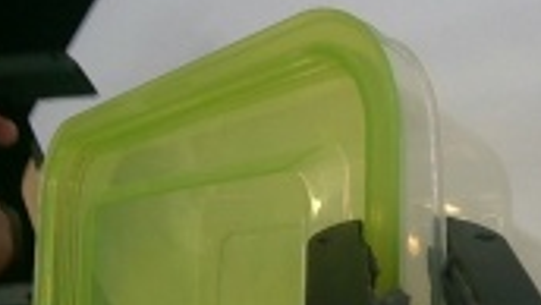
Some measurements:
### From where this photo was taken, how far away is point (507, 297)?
8.1 cm

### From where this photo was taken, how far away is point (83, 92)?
31.4 cm

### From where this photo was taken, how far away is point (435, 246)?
11.0 cm

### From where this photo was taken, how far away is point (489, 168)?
18.8 cm

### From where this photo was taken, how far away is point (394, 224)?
11.2 cm

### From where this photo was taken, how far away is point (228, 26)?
34.5 cm

